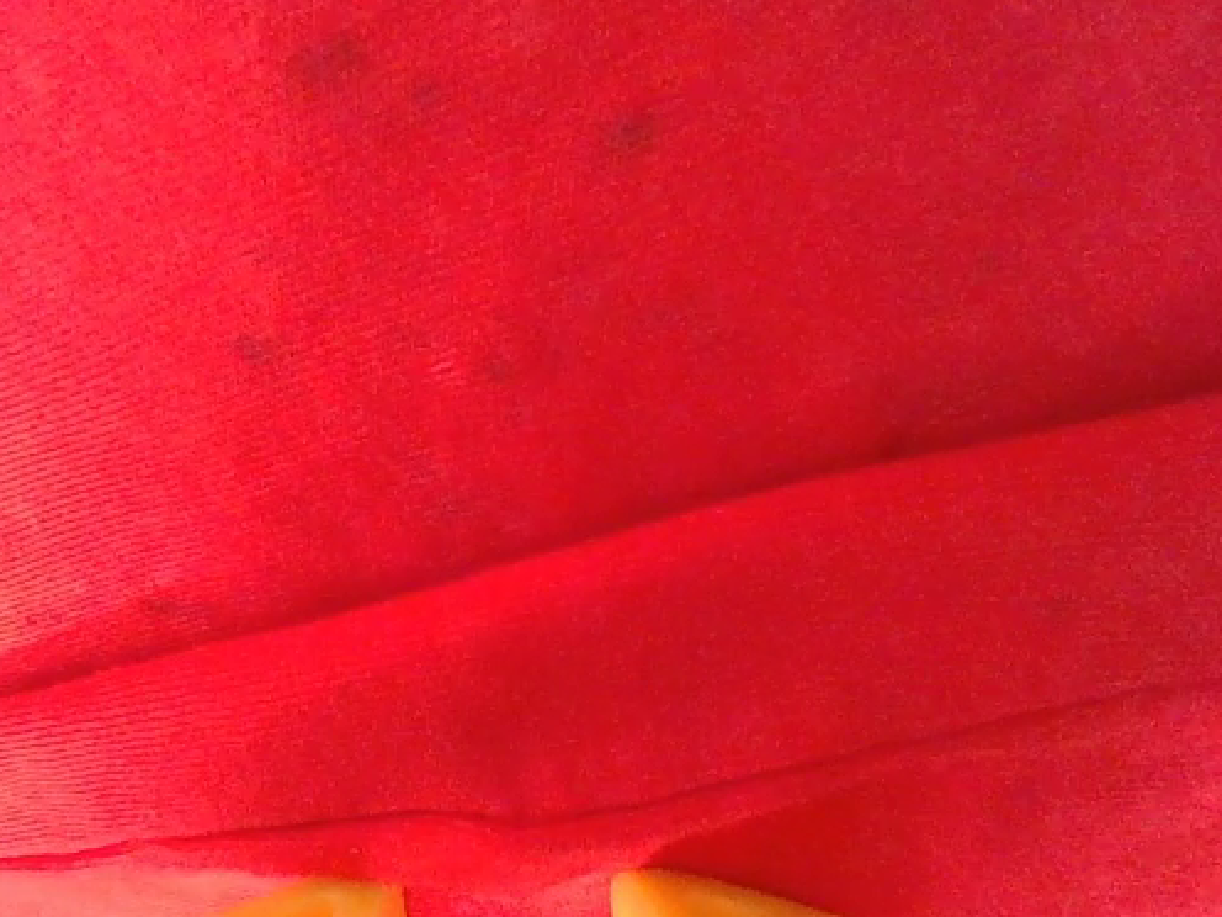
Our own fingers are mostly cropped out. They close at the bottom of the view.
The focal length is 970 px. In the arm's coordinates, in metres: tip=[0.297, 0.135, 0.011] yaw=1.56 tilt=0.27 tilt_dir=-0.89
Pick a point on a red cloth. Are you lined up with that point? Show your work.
Red cloth: pixel (496, 430)
Going straight down, the gripper lands at: (514, 910)
Offset right in the picture ≈ -0.001 m
Offset up in the picture ≈ 0.051 m
Picture right, in the arm's axes = (cos(yaw), sin(yaw)) = (cos(1.56), sin(1.56)) = (0.011, 1.000)
Picture up, in the arm's axes = (-sin(yaw), cos(yaw)) = (-1.000, 0.011)
Move = offset right × picture right + offset up × picture up = -0.001 × (0.011, 1.000) + 0.051 × (-1.000, 0.011) = (-0.051, 0.000) m
Target = tip + move = (0.297, 0.135) + (-0.051, 0.000) = (0.246, 0.135) m
Length of the move = √((-0.051)² + 0.000²) = 0.051 m
Lined up (within 0.02 m)? 0.051 ≥ 0.02, so no
